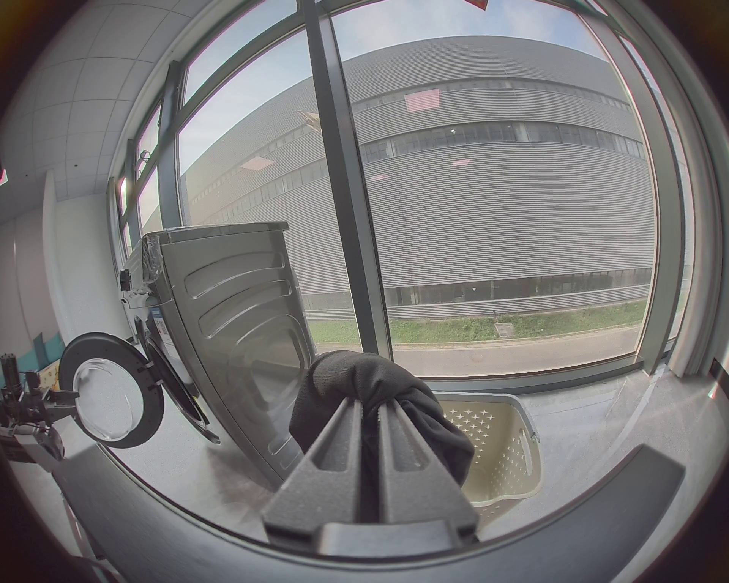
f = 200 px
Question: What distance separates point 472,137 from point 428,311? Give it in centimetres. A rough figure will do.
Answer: It comes to 68 centimetres.

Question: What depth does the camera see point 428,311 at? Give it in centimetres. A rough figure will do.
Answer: 78 centimetres, roughly.

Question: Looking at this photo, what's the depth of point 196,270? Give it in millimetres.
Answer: Looks like 310 millimetres.

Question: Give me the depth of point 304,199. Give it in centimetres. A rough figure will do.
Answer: Roughly 78 centimetres.

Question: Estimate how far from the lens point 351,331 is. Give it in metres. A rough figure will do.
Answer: It's 0.91 metres away.

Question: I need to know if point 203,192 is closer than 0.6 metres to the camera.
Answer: no

